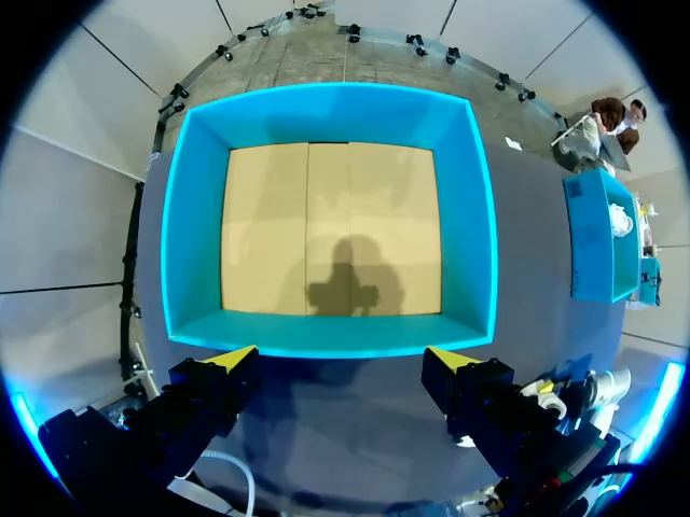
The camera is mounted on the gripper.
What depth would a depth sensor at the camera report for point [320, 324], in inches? 11.5 in
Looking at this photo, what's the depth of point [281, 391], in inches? 13.4 in
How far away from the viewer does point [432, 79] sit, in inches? 44.1 in
